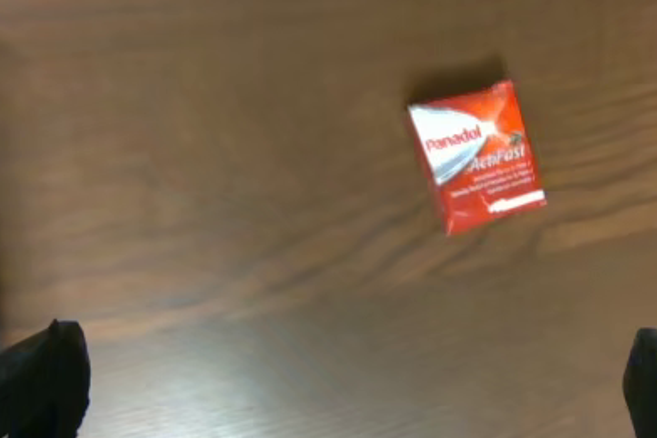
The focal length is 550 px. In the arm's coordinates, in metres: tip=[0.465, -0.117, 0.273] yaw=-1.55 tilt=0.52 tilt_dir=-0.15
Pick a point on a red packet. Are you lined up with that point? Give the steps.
Red packet: at (473, 145)
Where the gripper would land: (317, 254)
Error right in the picture ~ 0.099 m
Error up in the picture ~ 0.072 m
Picture right, in the arm's axes = (cos(yaw), sin(yaw)) = (cos(-1.55), sin(-1.55)) = (0.021, -1.000)
Picture up, in the arm's axes = (-sin(yaw), cos(yaw)) = (1.000, 0.021)
Move = error right * picture right + error up * picture up = 0.099 * (0.021, -1.000) + 0.072 * (1.000, 0.021) = (0.074, -0.097) m
New position = tip + move = (0.465, -0.117) + (0.074, -0.097) = (0.539, -0.214) m
Length of the move = sqrt(0.074**2 + (-0.097)**2) = 0.122 m
Lined up (within 0.02 m)? 0.122 >= 0.02, so no
